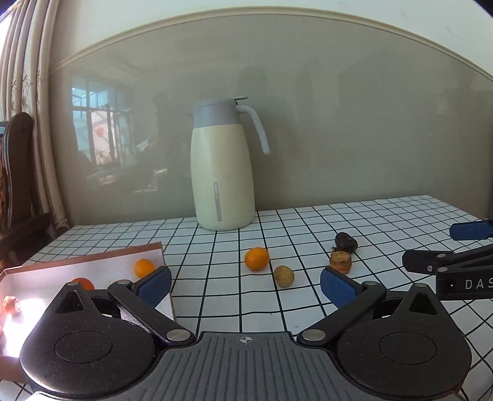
A string stretched from the small yellow-brown fruit at x=283, y=274 to the tall cream thermos jug at x=219, y=155 would measure 267 millimetres.
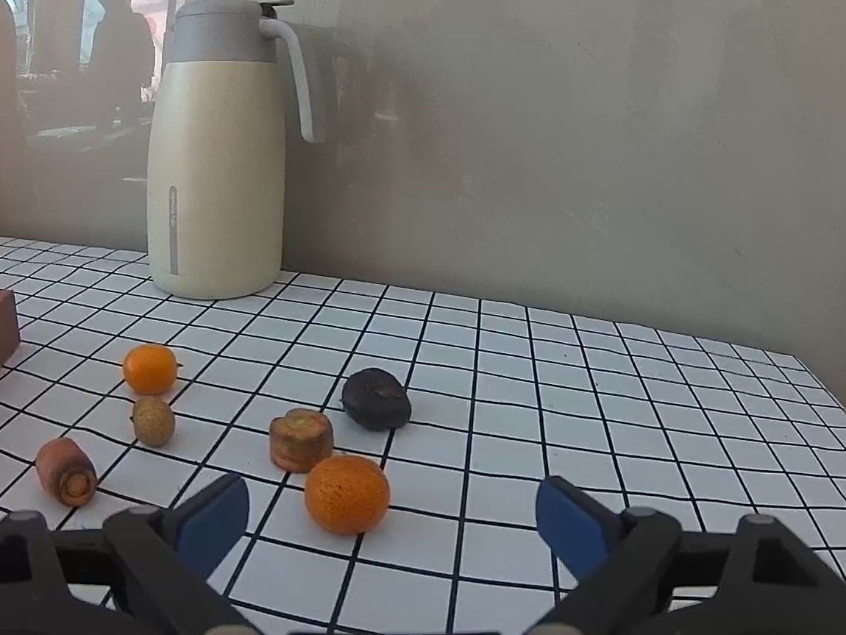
A string stretched from the cream thermos jug at x=218, y=143 to the orange at x=345, y=496 would measure 334 millimetres.
